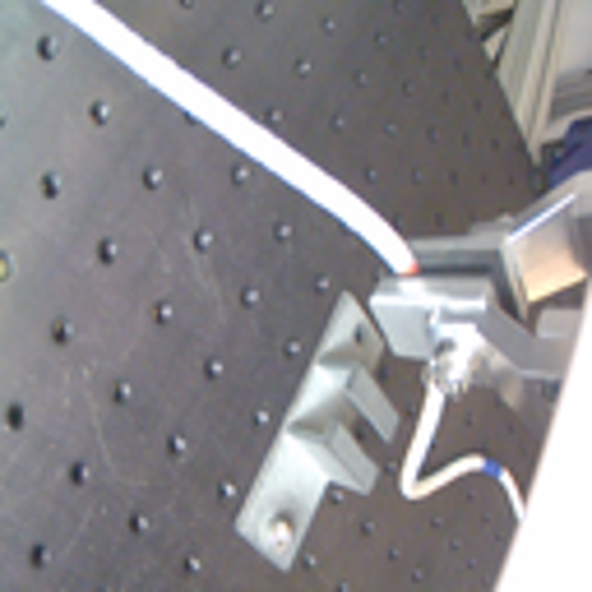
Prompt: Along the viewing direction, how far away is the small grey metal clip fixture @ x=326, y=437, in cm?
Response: 17.4 centimetres.

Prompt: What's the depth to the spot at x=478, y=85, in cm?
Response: 28.6 centimetres.

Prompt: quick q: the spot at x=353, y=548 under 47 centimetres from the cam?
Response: Yes.

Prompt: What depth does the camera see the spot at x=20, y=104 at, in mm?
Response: 137 millimetres.

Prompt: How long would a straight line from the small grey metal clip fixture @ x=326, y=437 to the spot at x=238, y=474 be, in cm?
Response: 3.6 centimetres.

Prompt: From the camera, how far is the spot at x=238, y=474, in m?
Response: 0.181 metres.

